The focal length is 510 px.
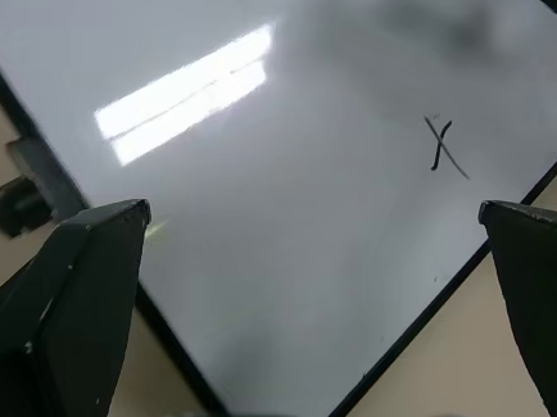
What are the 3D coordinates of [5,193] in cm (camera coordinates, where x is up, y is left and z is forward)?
(0.4, 7.0, 12.8)

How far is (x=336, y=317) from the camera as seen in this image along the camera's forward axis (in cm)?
17.2

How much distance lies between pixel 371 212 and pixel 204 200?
0.06 meters

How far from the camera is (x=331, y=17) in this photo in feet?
0.62

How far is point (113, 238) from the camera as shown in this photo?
0.08 m

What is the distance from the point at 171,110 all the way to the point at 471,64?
14.3cm

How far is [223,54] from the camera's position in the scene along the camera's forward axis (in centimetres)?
16.7

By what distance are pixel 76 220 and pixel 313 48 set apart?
128 mm

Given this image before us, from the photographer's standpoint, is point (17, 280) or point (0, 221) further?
point (0, 221)

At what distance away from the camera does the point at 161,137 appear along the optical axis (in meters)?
0.15

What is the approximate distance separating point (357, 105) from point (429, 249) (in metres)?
0.06

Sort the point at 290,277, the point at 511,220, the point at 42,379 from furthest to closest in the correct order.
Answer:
the point at 290,277
the point at 511,220
the point at 42,379

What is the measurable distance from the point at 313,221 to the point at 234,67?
59mm

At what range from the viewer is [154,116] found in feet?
0.50

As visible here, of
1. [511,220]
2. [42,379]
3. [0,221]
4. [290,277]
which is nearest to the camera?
[42,379]

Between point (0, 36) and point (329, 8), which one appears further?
point (329, 8)

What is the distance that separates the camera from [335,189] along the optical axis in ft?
0.59

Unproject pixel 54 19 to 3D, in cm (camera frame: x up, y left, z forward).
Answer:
(5.4, 6.5, 14.1)

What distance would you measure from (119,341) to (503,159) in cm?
19.3

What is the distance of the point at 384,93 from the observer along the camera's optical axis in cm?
19.8

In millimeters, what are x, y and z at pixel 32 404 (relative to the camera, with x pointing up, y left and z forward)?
(-24, 30, 63)

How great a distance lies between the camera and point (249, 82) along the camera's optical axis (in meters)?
0.17

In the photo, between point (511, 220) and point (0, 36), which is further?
point (0, 36)
